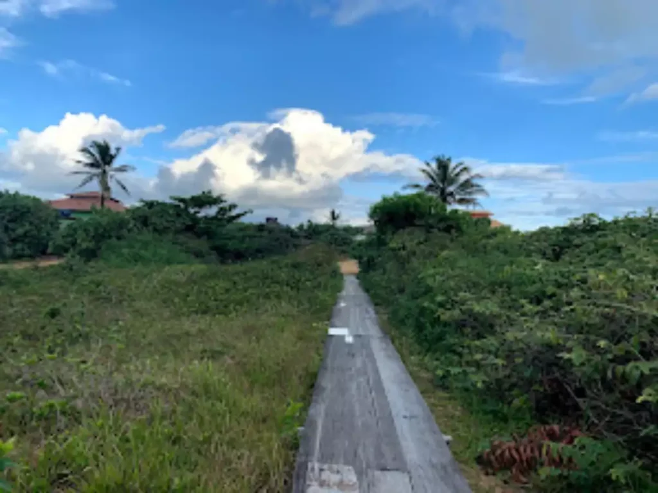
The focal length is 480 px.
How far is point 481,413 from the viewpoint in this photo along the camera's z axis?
394cm

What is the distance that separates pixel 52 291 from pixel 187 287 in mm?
2986

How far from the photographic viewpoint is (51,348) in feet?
18.4

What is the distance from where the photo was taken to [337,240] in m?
39.8

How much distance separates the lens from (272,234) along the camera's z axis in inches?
1163

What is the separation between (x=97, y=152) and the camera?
37531 millimetres

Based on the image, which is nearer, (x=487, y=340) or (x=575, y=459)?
(x=575, y=459)

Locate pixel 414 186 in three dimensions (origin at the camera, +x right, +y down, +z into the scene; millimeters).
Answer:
(5857, -4102, 32656)

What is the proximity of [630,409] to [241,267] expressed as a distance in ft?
49.5

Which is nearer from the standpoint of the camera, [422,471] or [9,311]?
[422,471]

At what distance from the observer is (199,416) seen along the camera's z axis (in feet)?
10.1

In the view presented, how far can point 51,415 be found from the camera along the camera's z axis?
311cm

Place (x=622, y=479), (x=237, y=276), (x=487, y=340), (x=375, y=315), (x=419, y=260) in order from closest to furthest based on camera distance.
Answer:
(x=622, y=479), (x=487, y=340), (x=375, y=315), (x=419, y=260), (x=237, y=276)

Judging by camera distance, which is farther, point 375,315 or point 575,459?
point 375,315

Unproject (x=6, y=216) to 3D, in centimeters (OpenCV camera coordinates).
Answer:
(-2014, -186, 2983)

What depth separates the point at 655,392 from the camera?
7.20 ft

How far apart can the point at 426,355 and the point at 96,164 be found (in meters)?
38.2

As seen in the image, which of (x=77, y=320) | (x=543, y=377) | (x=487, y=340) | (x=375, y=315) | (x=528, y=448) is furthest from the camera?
(x=375, y=315)

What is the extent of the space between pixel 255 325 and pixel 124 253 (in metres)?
16.3

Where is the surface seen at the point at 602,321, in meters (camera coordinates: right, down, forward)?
(1.65, 0.45, 2.88)

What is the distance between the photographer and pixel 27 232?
3077 centimetres

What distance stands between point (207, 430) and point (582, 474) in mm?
2088

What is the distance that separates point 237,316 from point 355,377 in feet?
15.5
